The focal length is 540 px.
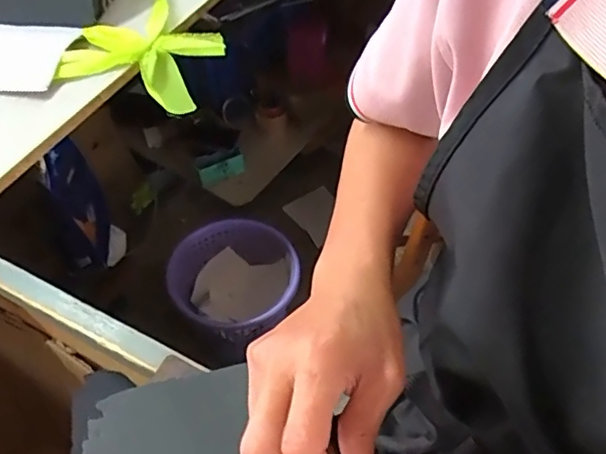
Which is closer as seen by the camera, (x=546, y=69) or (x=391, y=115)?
(x=546, y=69)

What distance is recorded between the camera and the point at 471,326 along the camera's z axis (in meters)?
0.249

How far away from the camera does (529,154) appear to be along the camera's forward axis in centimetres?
22.1

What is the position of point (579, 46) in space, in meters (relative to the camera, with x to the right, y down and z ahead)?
(0.097, -0.063, 0.188)

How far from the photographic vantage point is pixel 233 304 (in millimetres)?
1314

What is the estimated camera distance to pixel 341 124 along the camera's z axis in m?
1.625

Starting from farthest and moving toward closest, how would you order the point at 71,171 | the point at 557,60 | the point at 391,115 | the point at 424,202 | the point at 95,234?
1. the point at 95,234
2. the point at 71,171
3. the point at 391,115
4. the point at 424,202
5. the point at 557,60

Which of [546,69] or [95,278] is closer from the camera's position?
[546,69]

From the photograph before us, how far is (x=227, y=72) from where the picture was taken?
142.3 cm

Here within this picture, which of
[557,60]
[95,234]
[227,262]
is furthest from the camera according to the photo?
[227,262]

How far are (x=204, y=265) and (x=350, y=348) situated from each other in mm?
1075

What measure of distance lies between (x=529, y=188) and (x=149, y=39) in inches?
27.64

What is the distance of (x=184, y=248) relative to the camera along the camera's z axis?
3.971 ft

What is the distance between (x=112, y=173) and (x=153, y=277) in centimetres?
32.1

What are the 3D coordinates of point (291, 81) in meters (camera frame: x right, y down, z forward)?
(-0.033, -0.404, 1.490)

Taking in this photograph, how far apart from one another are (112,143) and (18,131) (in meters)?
0.444

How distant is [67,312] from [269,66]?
105.0cm

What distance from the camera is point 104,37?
808 mm

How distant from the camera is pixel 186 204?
1.534 meters

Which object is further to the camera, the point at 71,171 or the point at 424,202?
the point at 71,171

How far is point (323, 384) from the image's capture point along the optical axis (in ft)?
0.750

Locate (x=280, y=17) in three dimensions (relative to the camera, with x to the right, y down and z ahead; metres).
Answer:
(-0.059, -0.548, 1.406)

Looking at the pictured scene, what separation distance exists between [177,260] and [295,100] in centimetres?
60.2
